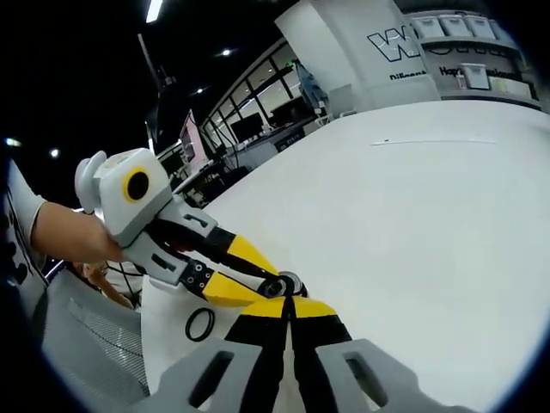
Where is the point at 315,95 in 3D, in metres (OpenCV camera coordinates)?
(0.426, -1.517, 1.999)

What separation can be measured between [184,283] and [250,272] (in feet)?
0.189

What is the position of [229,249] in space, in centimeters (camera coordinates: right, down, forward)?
(-4.5, 3.1, 14.5)

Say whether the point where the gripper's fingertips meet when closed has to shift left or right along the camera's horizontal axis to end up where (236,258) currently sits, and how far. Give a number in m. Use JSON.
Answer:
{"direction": "left", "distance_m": 0.042}

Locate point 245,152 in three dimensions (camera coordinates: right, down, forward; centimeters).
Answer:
(-50.6, -79.4, 232.8)

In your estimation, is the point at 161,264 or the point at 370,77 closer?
the point at 161,264

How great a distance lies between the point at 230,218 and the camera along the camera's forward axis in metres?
0.376

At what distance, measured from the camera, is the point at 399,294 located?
0.100m

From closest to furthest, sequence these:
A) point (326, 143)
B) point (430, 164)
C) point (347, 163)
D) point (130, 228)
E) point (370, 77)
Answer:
point (130, 228) < point (430, 164) < point (347, 163) < point (326, 143) < point (370, 77)

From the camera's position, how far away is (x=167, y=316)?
0.621 ft

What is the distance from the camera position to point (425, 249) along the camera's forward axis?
0.376 ft

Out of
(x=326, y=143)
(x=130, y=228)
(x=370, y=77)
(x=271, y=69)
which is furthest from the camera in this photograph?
(x=271, y=69)

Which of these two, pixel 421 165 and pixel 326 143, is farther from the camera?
pixel 326 143

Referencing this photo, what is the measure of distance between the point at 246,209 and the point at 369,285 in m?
0.304

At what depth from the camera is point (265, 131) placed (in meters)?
2.304

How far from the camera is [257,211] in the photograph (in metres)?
0.341

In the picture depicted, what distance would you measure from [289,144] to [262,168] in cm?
159.6

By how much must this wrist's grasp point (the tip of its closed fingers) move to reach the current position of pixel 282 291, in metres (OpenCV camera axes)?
(-0.005, 0.002, 0.012)

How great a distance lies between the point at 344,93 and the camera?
6.089 ft

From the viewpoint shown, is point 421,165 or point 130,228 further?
point 421,165

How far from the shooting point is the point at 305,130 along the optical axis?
2178 millimetres

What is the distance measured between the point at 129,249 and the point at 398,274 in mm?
222

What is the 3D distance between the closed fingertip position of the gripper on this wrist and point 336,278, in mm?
45

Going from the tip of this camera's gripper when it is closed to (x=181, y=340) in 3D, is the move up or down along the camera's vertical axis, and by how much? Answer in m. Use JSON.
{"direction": "down", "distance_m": 0.083}

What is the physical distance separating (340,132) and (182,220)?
0.627 metres

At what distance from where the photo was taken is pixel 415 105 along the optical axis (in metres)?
0.544

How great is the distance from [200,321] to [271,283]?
10.5 cm
